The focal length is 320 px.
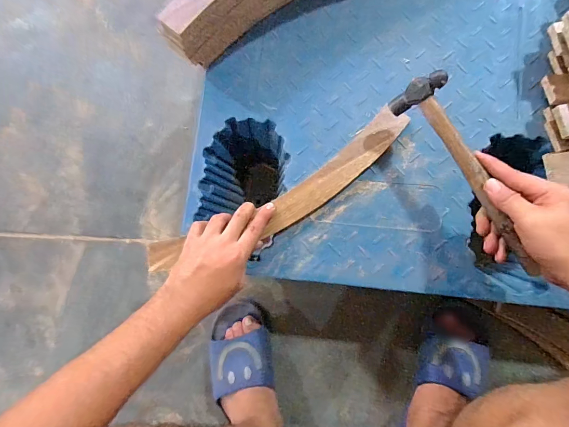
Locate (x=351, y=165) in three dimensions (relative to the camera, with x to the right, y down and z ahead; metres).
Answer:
(0.102, -0.072, 0.482)

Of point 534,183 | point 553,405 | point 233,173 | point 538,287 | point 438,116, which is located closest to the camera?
point 553,405

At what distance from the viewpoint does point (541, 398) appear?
7.98 inches

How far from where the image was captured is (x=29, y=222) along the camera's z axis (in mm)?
694

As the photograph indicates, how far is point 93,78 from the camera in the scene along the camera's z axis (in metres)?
0.732

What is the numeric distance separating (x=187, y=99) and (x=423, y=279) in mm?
599

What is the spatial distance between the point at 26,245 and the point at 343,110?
65.9 cm

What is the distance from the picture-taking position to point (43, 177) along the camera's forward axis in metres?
0.687

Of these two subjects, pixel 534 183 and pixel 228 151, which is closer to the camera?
pixel 534 183

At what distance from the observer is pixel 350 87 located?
0.513m

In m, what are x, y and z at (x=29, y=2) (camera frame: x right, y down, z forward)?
(-0.572, -0.477, 0.773)

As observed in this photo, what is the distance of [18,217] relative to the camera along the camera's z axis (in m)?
0.696

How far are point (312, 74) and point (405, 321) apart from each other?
0.470 meters

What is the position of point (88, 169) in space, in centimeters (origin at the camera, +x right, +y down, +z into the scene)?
(-39.2, -8.9, 68.1)

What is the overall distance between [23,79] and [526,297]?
3.448 feet

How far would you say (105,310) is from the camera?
680 mm

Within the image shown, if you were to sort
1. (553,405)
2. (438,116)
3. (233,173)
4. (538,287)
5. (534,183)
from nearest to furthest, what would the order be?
(553,405), (534,183), (438,116), (538,287), (233,173)

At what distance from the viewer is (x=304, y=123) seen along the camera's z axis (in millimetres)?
516

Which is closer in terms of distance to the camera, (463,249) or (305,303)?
(463,249)

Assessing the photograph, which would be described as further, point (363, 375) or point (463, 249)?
point (363, 375)

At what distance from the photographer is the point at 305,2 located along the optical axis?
1.775 ft

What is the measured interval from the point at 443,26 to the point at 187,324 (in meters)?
0.575

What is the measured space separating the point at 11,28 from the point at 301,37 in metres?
0.695
